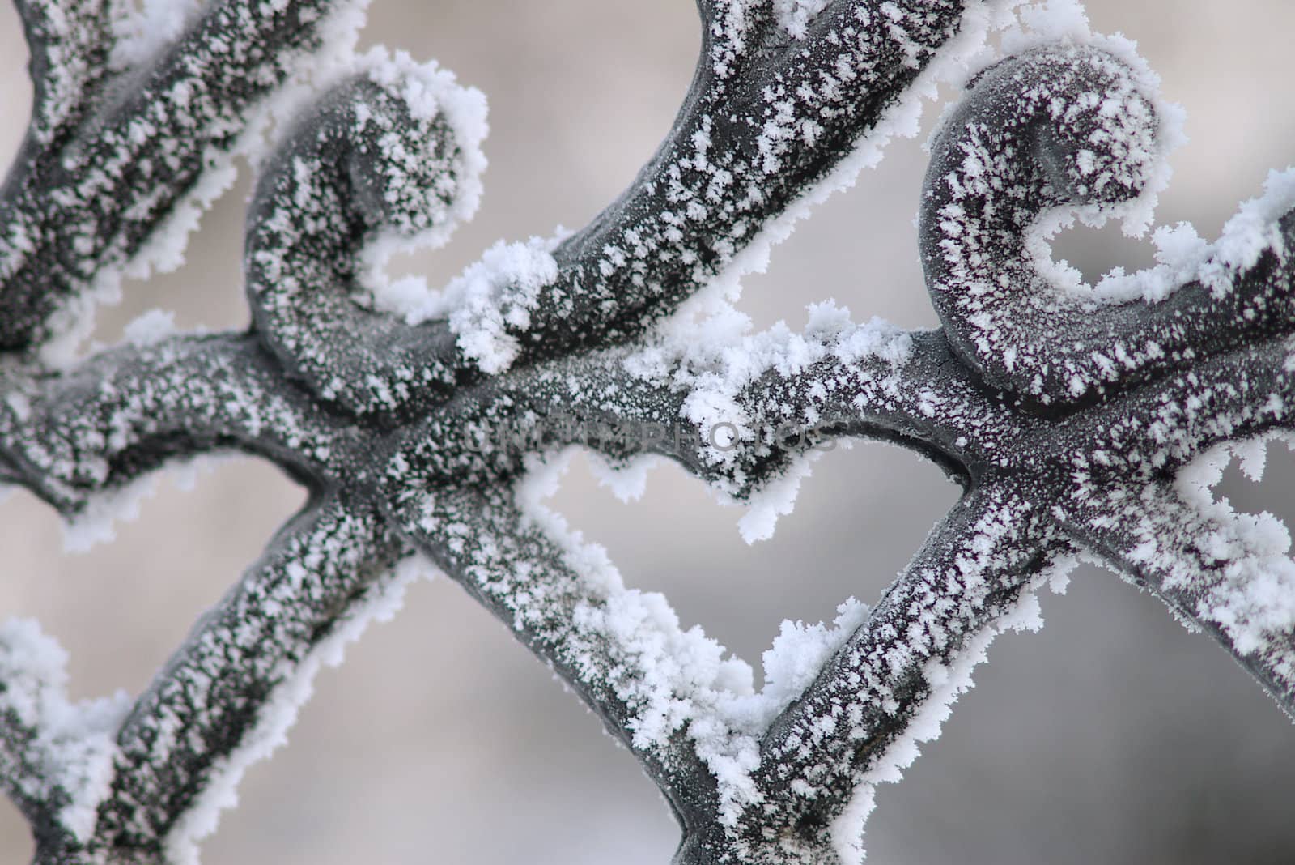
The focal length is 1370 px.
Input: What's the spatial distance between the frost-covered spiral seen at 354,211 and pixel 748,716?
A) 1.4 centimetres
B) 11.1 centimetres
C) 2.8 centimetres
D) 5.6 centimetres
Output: B)
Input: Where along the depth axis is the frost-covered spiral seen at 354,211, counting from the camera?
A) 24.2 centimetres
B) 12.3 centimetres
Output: A)
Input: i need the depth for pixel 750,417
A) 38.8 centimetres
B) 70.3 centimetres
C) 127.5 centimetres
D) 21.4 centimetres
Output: D)
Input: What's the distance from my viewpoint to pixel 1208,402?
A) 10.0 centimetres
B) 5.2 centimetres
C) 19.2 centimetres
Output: C)
